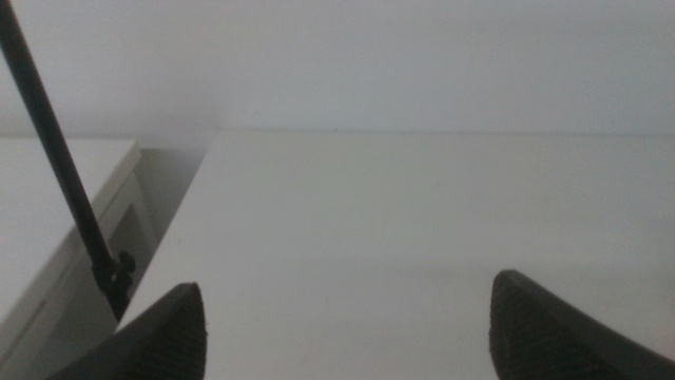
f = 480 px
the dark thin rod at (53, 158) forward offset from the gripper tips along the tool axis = 32.7 cm
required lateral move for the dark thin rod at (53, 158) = left
